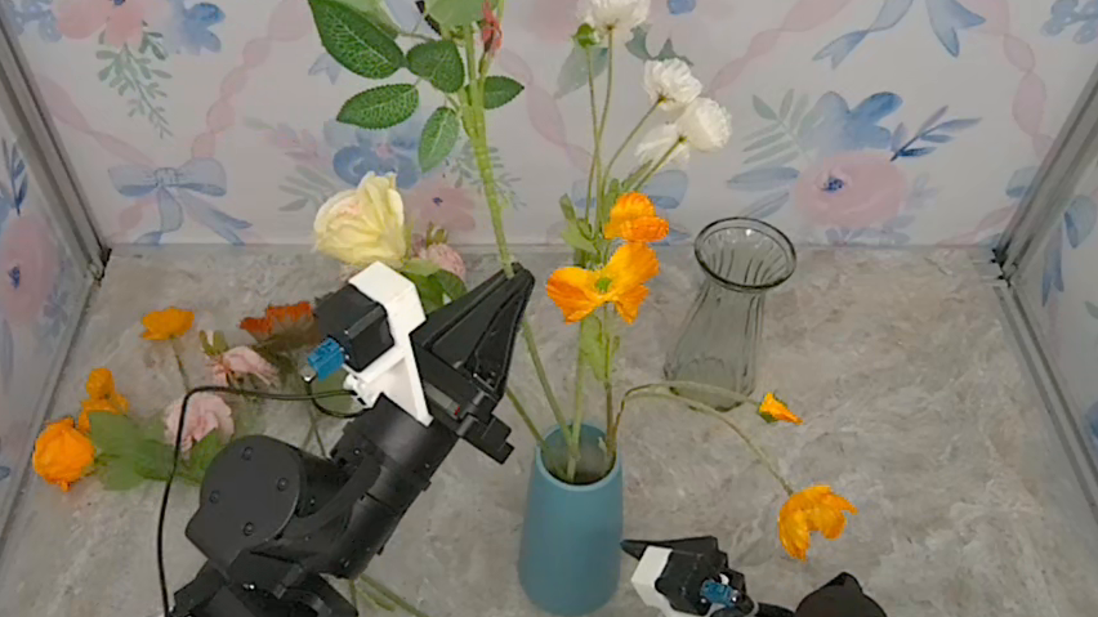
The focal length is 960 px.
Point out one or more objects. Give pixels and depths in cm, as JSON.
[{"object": "white ranunculus flower stem", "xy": [670, 116], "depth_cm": 76.9}, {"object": "teal ceramic vase", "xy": [575, 490], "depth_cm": 77.4}, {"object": "clear glass vase", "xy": [713, 356], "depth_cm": 111.4}, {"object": "orange ranunculus flower stem", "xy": [67, 448], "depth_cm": 99.6}]
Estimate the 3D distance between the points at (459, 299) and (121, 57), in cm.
69.5
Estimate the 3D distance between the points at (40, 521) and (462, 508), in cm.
43.6
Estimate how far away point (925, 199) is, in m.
1.213
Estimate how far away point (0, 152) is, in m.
1.069
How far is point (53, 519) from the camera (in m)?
0.997
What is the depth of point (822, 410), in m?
1.085
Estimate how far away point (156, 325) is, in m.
1.112
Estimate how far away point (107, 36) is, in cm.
103.3
